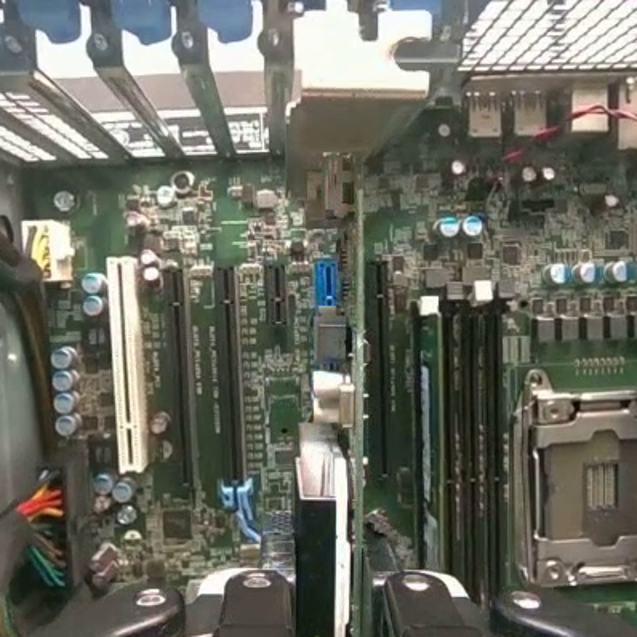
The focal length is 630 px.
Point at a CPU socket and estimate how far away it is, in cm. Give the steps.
Position in the image: (597, 455)
Opposite edges: (598, 390), (601, 582)
Apparent size = √((601 - 598)² + (582 - 390)²) = 192 px
Physical size ≈ 8.4 cm
Depth = focal length · physical size / apparent size = 630 · 8.4 / 192 = 27.6 cm
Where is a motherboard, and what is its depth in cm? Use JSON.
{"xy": [548, 324], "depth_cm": 25.9}
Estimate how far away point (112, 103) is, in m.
0.181
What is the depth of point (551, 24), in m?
0.180
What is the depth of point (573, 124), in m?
0.231
